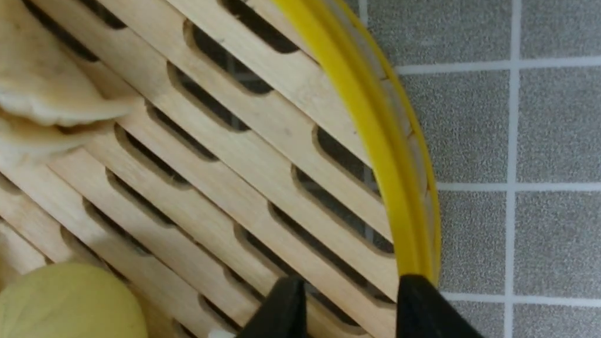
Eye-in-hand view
Is the spot at pixel (399, 127) nearer the camera than the spot at pixel (282, 271) is? (yes/no) -> Yes
Is the spot at pixel (416, 225) nearer the camera than the spot at pixel (576, 218) is? (yes/no) -> Yes
What is the distance between the camera and the spot at pixel (157, 212)? I need it in inches. -> 7.2 inches
Estimate depth: the spot at pixel (222, 251). I need it in inches. -> 6.8 inches
Find the distance between the spot at pixel (126, 237) and the camera. I need it in inches. -> 7.3 inches
how far is it the spot at pixel (576, 218) to the spot at pixel (282, 271)
I need it in inches. -> 3.8 inches
How far apart are the spot at pixel (157, 212) and the spot at pixel (416, 225) in real space, point to point? I need it in inches. -> 3.8 inches
